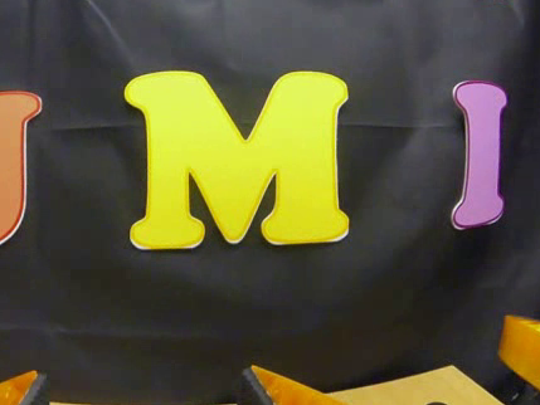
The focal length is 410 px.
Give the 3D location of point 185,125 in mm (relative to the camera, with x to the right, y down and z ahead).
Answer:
(-112, -120, 532)

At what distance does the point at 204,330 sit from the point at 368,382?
35.6 cm

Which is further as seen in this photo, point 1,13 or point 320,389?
point 320,389

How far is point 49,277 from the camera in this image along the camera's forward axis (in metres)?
0.51

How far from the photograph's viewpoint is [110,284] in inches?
20.67

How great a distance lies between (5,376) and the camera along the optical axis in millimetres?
497

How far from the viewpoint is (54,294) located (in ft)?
1.67

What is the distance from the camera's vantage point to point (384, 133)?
0.60m

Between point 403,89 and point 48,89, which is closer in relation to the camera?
point 48,89

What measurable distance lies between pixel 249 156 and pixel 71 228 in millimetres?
275

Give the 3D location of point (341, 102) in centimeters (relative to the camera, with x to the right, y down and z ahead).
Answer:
(11.4, -16.6, 58.4)

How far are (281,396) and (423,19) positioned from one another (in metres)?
0.73

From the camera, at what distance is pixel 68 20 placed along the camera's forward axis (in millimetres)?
492

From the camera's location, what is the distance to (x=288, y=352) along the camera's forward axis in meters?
0.61

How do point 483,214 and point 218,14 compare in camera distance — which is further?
point 483,214

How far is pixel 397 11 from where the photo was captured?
61.3 centimetres

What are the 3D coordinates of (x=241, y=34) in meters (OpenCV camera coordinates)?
(-0.028, -0.278, 0.546)

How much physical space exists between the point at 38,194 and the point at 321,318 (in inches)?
18.76

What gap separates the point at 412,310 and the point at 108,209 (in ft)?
1.76

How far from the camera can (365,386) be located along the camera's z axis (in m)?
0.68

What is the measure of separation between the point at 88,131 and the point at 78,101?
54 mm
